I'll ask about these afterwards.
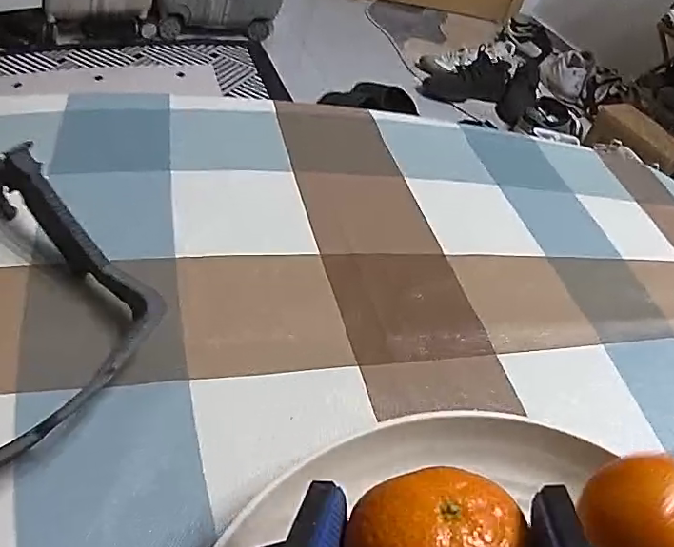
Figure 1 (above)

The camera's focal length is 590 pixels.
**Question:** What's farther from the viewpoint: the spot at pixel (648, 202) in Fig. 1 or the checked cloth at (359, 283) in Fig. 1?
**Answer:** spot at pixel (648, 202) in Fig. 1

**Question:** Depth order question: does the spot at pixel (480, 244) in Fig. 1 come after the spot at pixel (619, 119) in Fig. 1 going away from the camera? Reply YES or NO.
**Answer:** NO

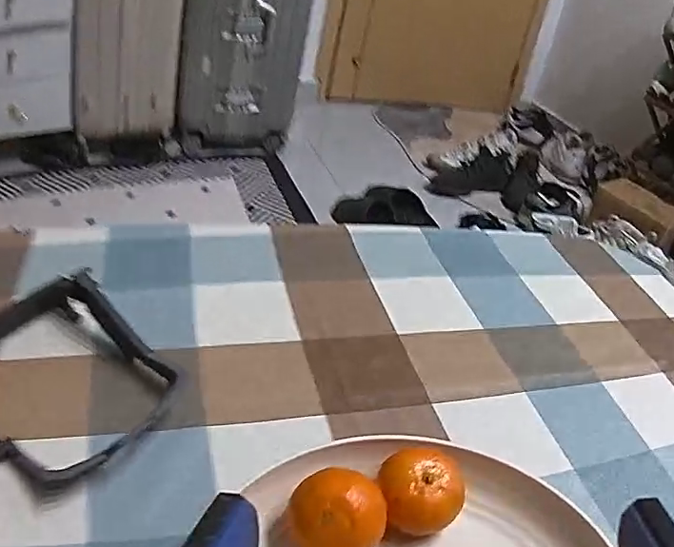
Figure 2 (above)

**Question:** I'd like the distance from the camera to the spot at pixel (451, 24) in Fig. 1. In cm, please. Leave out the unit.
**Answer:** 209.6

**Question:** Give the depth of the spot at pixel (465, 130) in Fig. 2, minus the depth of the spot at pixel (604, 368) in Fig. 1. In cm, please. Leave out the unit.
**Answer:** 192.9

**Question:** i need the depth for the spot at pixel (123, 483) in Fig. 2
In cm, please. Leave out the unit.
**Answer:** 26.0

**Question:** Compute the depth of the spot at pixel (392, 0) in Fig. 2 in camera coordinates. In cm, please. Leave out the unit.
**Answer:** 205.6

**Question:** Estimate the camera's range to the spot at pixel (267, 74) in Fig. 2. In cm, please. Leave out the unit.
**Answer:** 156.8

